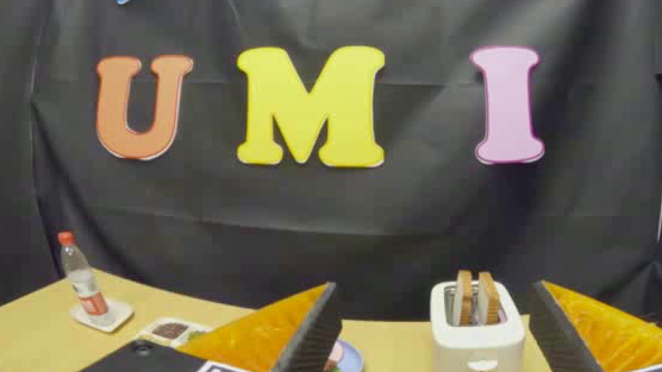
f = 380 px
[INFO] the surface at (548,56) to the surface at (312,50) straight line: 54 centimeters
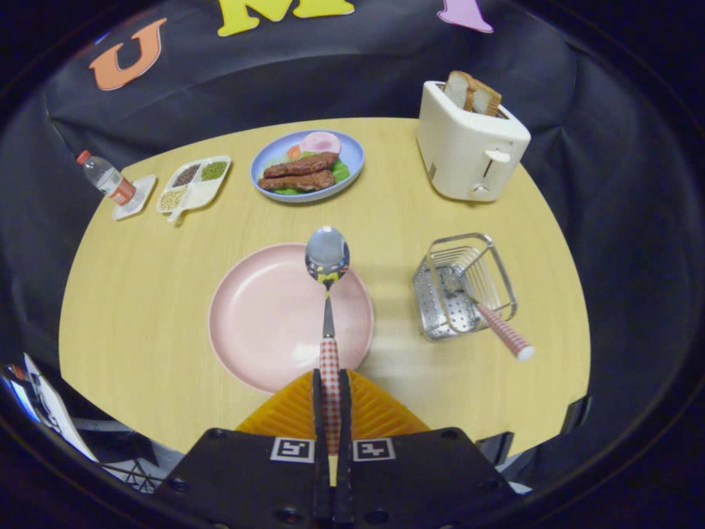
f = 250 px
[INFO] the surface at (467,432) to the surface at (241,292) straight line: 36 centimeters
